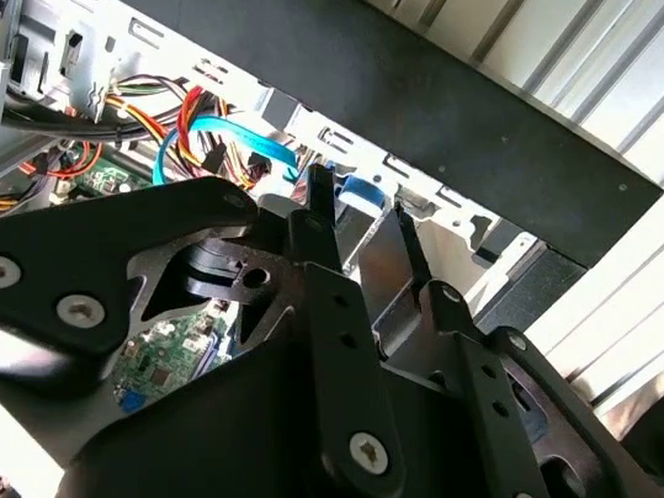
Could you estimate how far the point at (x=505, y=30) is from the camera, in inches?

approx. 12 inches

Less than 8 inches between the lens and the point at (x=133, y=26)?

yes

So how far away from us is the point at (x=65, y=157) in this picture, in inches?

approx. 13 inches

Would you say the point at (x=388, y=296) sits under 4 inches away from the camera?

no

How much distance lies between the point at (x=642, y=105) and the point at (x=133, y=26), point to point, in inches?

approx. 12 inches

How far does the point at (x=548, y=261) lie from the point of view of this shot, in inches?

approx. 7 inches

